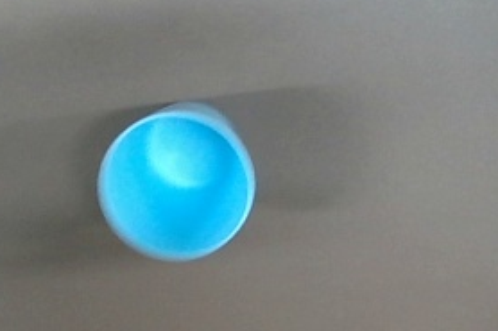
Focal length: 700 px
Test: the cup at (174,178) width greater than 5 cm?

yes

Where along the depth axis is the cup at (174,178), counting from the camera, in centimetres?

43 cm

